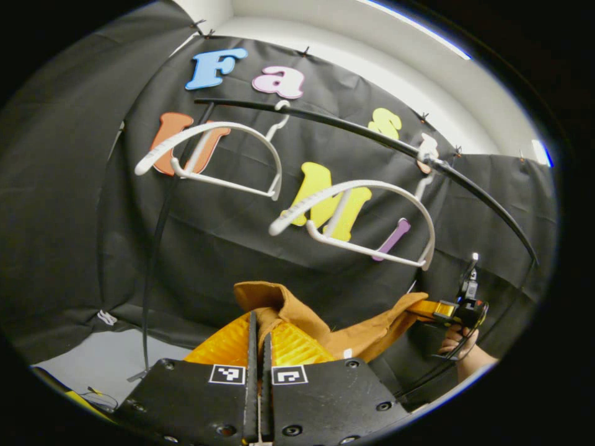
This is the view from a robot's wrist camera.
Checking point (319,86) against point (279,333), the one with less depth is point (279,333).
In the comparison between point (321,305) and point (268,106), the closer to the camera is point (268,106).
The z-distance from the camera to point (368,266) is 87.1 cm.
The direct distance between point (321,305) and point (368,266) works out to 30.3 cm.
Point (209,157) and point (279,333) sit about 70.2 cm from each other.
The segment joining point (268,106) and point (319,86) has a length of 62.5 cm.
